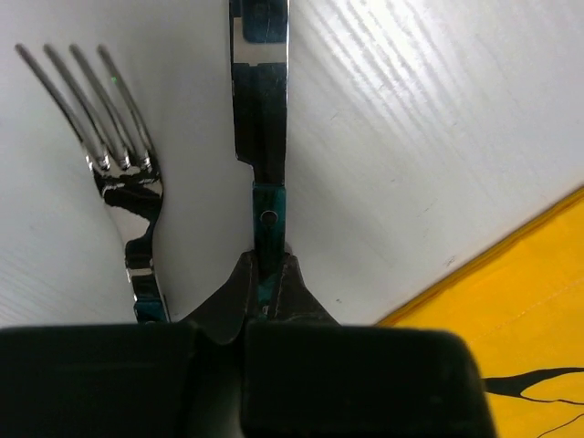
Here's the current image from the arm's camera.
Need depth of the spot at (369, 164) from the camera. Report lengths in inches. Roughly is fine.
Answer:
Approximately 5 in
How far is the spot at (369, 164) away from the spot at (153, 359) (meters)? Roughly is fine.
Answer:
Approximately 0.11 m
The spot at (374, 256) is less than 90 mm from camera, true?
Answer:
No
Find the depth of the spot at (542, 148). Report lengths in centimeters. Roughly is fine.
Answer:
Approximately 13 cm
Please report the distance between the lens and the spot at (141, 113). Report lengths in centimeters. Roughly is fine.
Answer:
Approximately 12 cm
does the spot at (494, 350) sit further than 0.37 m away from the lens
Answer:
No
